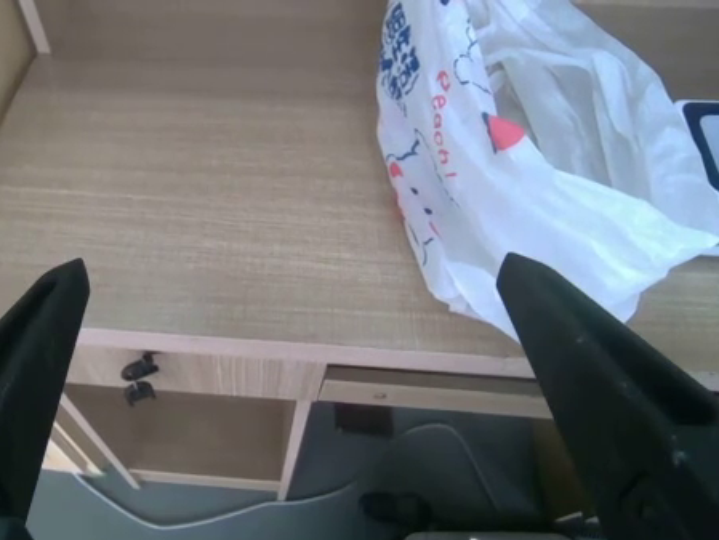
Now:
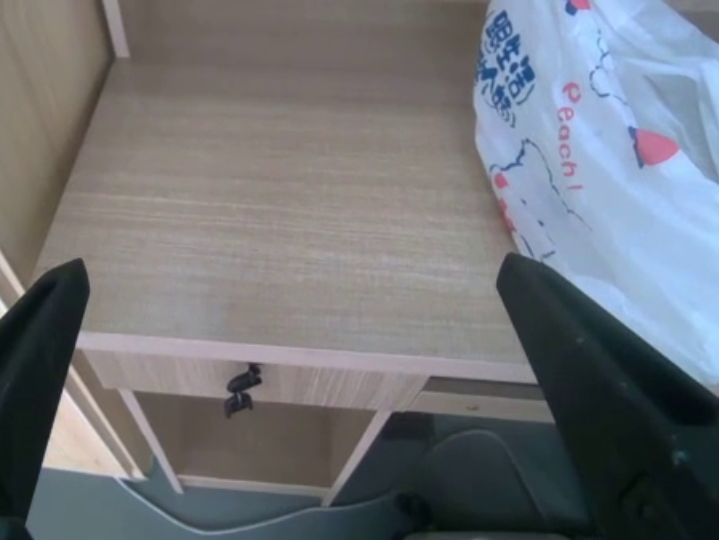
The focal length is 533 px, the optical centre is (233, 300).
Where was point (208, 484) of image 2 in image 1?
[163, 479]
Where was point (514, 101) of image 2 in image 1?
[404, 91]
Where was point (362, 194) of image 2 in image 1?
[264, 185]
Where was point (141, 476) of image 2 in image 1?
[98, 471]
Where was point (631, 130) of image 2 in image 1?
[484, 116]
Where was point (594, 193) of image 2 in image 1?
[464, 179]
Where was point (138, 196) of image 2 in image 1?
[42, 188]
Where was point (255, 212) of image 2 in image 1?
[155, 203]
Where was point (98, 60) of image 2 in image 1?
[18, 56]
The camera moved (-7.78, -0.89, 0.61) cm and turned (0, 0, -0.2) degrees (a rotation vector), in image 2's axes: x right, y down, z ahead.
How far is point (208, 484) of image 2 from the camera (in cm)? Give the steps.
Same point in image 1: (163, 479)
Lens distortion: small
With the camera's turn undone = (163, 479) rotated by (0, 0, 0.2) degrees = (162, 479)
Parallax in x = 162 - 208 = -46 px
Pixels from centre = 162 - 233 = -71 px
Depth = (focal length × move right - pixels from centre × move ahead) / parallax = (533 × (-7.78) - (-71) × 0.61) / (-46) = (-4146.74 - (-43.31)) / (-46) = -4103.43 / (-46) = 89.2 cm
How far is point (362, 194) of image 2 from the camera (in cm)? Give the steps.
Same point in image 1: (264, 185)
Lens distortion: small
With the camera's turn undone = (264, 185) rotated by (0, 0, 0.2) degrees = (264, 185)
Parallax in x = 264 - 362 = -98 px
Pixels from centre = 264 - 233 = 31 px
Depth = (focal length × move right - pixels from centre × move ahead) / parallax = (533 × (-7.78) - 31 × 0.61) / (-98) = (-4146.74 - 18.91) / (-98) = -4165.65 / (-98) = 42.5 cm
